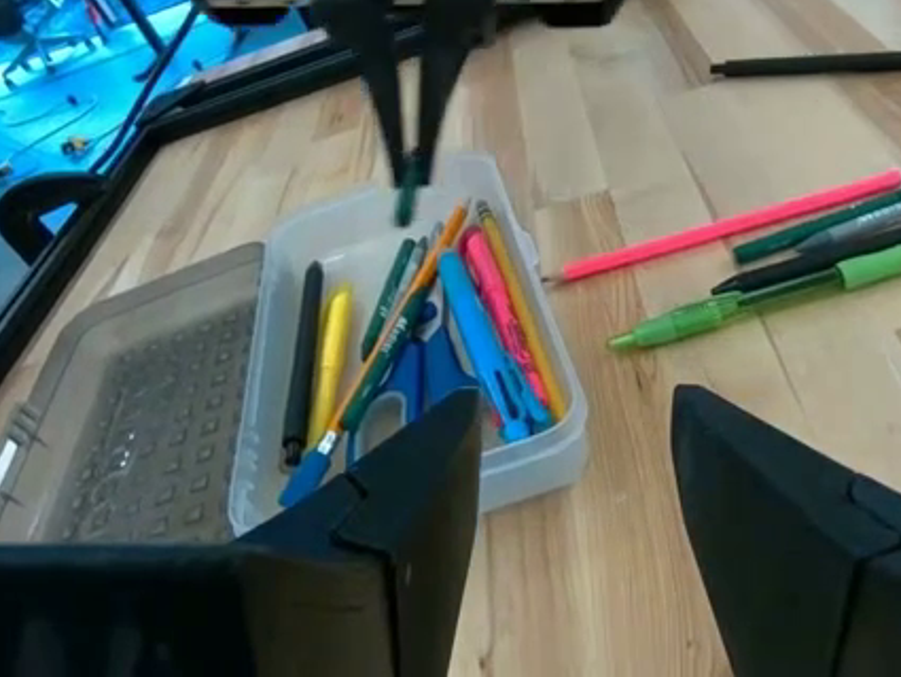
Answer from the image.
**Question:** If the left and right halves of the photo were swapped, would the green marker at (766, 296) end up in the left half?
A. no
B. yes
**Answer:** B. yes

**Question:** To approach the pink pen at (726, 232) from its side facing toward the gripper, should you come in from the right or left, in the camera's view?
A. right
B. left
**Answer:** B. left

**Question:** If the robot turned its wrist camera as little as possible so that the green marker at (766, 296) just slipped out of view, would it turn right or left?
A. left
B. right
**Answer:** A. left

